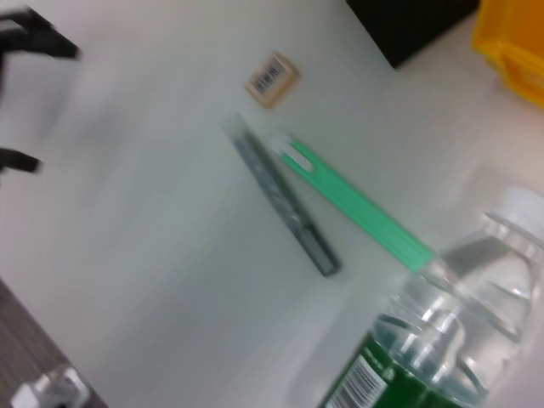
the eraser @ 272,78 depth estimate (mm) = 327
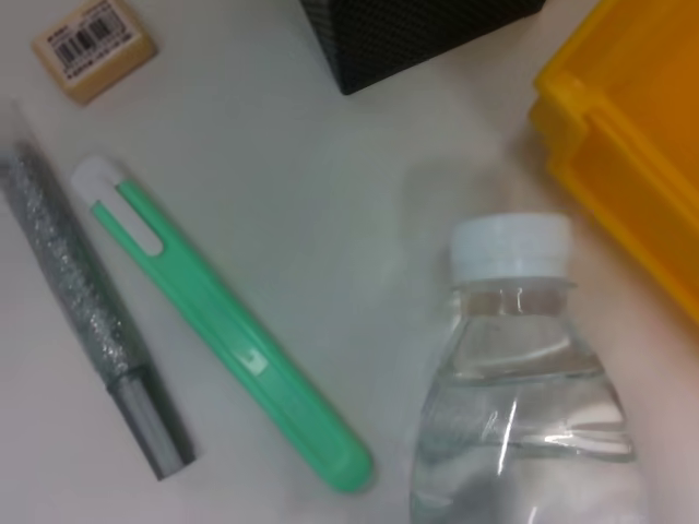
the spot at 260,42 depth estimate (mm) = 213
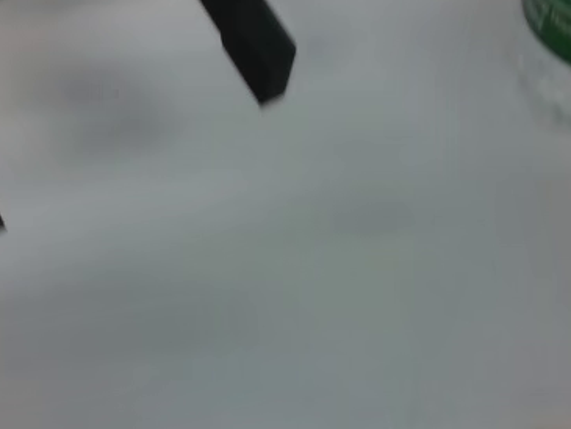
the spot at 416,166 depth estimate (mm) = 282
